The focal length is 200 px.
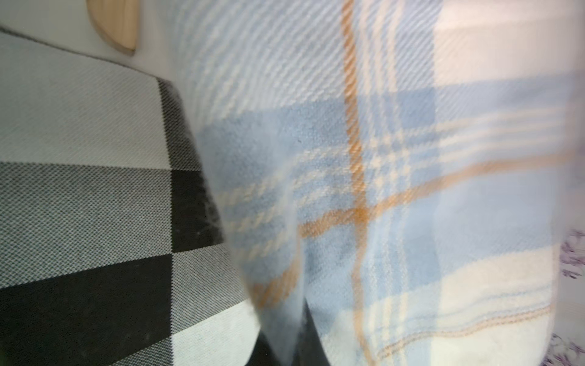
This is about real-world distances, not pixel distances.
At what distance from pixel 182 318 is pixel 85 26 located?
0.242m

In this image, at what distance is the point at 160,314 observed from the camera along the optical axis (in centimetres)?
18.6

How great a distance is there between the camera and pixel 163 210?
18.5 cm

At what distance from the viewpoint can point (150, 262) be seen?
0.589 ft

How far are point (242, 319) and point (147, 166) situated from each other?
7.48 inches

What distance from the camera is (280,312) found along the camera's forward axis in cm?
7.6

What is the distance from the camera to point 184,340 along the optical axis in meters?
0.201

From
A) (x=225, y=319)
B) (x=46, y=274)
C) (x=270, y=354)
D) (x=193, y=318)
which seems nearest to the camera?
(x=270, y=354)

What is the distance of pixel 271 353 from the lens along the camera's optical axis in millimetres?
61

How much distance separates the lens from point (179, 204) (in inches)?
7.62

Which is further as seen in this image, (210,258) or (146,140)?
(210,258)

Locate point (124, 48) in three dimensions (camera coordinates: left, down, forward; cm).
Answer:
(13.1, -9.9, 16.4)

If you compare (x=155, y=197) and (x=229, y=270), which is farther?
(x=229, y=270)

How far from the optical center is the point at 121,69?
0.162 metres

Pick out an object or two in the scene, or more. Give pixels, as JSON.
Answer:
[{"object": "scarf", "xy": [379, 190]}]

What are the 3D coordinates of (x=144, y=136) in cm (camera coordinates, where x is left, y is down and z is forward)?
(12.3, -3.5, 17.4)

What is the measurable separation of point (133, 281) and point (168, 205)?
0.208ft
